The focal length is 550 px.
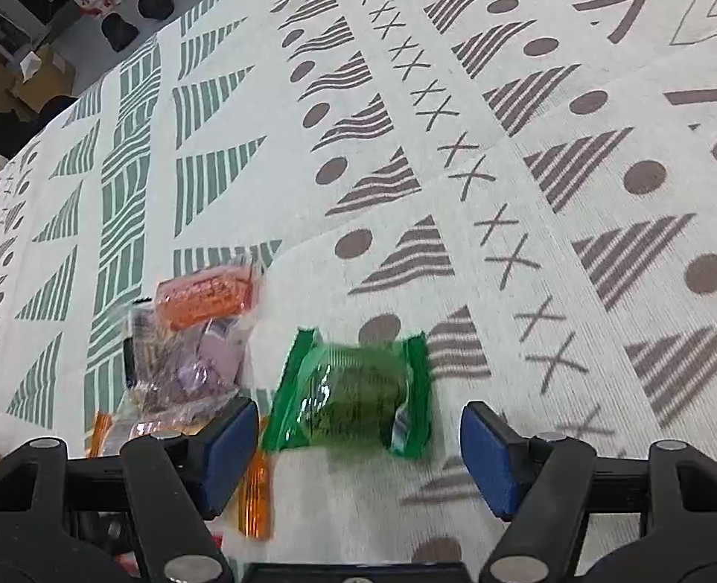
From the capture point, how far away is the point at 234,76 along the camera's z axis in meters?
0.368

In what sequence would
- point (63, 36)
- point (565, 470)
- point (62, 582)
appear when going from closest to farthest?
point (62, 582) < point (565, 470) < point (63, 36)

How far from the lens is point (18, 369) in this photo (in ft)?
1.132

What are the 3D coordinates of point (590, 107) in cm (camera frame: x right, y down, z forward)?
(9.8, -7.6, 21.0)

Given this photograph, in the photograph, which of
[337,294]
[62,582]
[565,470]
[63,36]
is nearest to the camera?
[62,582]

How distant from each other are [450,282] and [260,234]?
11.0 cm

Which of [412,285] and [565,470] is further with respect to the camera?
[412,285]

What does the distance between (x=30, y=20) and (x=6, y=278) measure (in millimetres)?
3168

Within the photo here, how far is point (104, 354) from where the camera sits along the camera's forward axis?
0.301 m

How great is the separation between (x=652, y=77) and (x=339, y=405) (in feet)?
0.602

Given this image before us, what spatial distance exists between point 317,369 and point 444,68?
0.173 metres

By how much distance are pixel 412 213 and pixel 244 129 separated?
0.147 metres

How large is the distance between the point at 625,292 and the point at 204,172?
0.832 feet

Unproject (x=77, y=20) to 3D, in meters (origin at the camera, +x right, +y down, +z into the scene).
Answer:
(-1.414, -1.349, 2.290)

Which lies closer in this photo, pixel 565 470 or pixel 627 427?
pixel 565 470

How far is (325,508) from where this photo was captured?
7.58 inches

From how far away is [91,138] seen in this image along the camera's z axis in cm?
46.4

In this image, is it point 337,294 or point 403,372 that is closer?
point 403,372

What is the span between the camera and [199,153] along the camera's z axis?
34.3 cm

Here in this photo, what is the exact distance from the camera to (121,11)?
1973 millimetres

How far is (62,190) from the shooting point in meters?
0.444

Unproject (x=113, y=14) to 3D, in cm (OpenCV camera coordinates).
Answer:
(-90.3, -101.3, 172.0)

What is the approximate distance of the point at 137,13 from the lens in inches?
73.07
